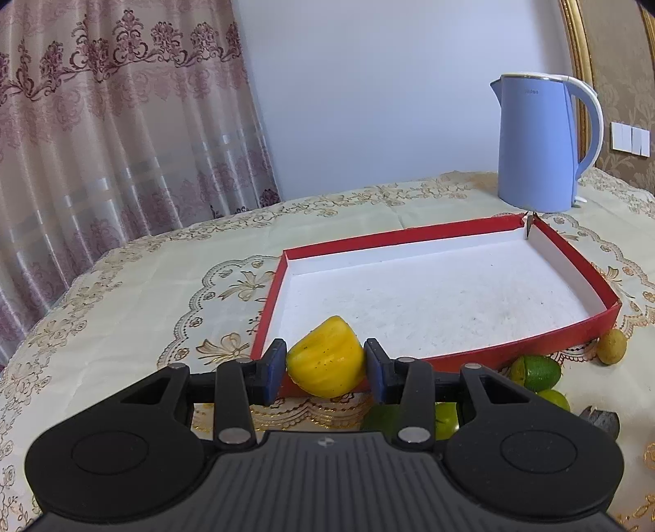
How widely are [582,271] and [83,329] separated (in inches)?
25.06

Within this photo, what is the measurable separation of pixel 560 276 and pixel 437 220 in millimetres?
206

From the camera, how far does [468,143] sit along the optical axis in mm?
957

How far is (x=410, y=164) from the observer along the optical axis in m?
1.091

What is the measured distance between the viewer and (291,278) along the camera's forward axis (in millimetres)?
358

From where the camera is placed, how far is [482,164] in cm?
98.0

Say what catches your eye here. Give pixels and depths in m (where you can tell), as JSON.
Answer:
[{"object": "red tray", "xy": [450, 231], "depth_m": 0.337}, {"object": "small brownish fruit", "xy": [611, 346]}, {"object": "worktop", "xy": [143, 286], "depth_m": 0.429}]

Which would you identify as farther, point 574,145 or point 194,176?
point 194,176

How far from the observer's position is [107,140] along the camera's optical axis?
0.688 metres

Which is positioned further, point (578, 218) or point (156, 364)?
point (578, 218)

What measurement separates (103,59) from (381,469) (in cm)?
115.0

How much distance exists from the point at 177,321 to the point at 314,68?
1.083m

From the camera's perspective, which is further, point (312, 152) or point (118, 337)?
point (312, 152)

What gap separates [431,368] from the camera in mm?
89

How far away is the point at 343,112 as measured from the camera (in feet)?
3.498

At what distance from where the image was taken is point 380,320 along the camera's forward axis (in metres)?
0.272

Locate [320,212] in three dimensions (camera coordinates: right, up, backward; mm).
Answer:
(-9, 105, -534)

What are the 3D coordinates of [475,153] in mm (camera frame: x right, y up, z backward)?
(550, 433, -967)
